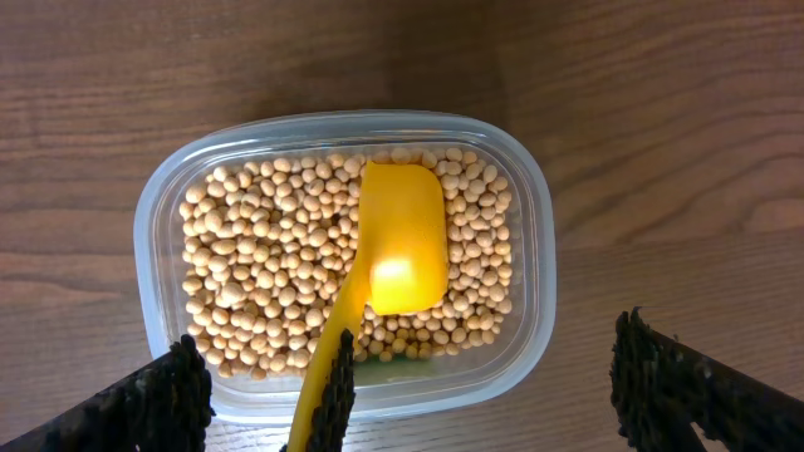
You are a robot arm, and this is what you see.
Question: how far is the bowl located at (x=406, y=388) in front of gripper along the direction its pointing
Reply in plain English.
Answer: The bowl located at (x=406, y=388): 2.0 inches.

Question: The gripper tips — how far from the yellow scoop located at (x=397, y=274)? Reply in plain English.
Answer: It's 2.3 inches.

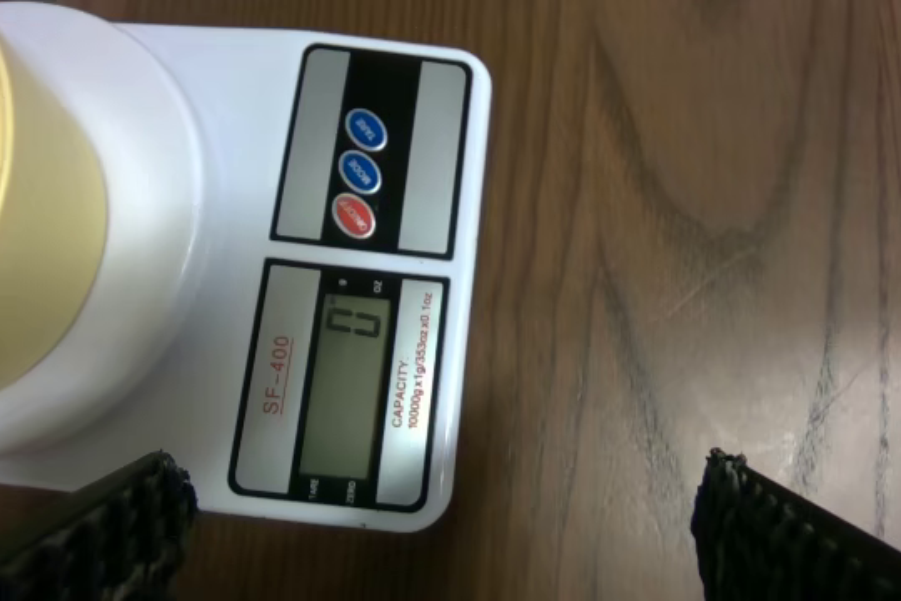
Question: how far is the scale located at (x=289, y=142) in front of gripper along the direction its pointing
Reply in plain English.
Answer: The scale located at (x=289, y=142): 4.1 inches.

Question: The gripper tips — how far from the display located at (x=356, y=316)? Reply in plain English.
Answer: It's 3.1 inches.

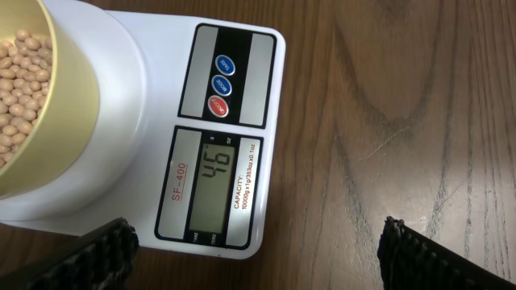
Question: how far is the white scale located at (x=169, y=171) in front of gripper along the direction its pointing
Reply in plain English.
Answer: The white scale located at (x=169, y=171): 2.5 inches.

Question: The gripper tips — how far from the display located at (x=215, y=165)? Reply in plain English.
Answer: It's 2.9 inches.

